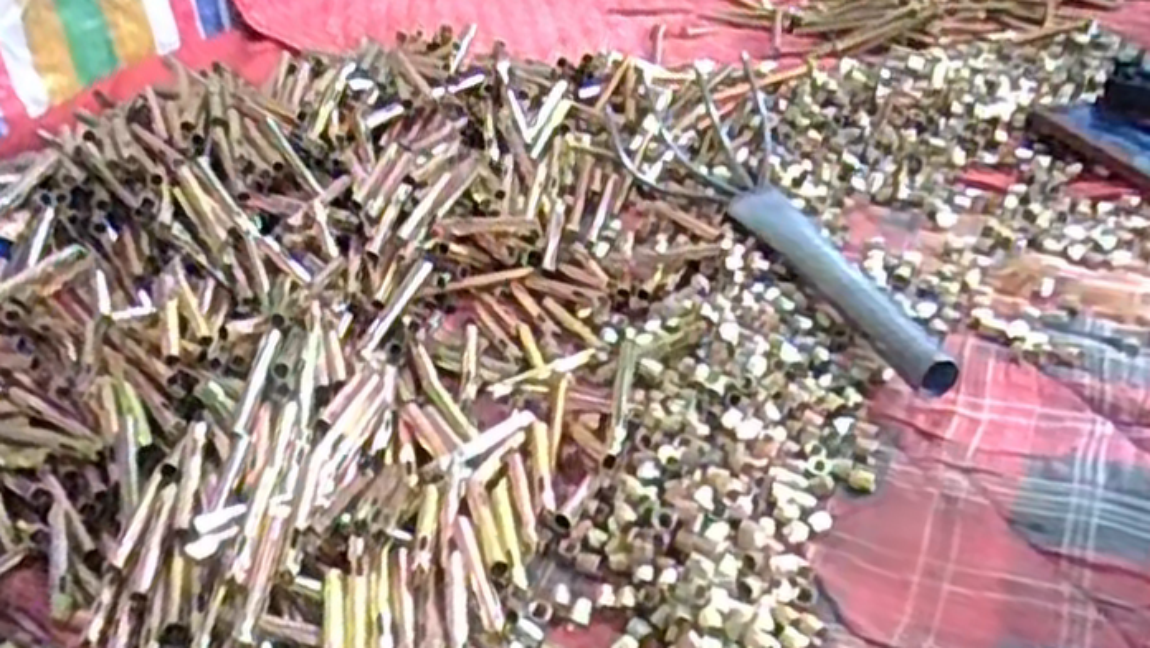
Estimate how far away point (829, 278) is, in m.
0.624
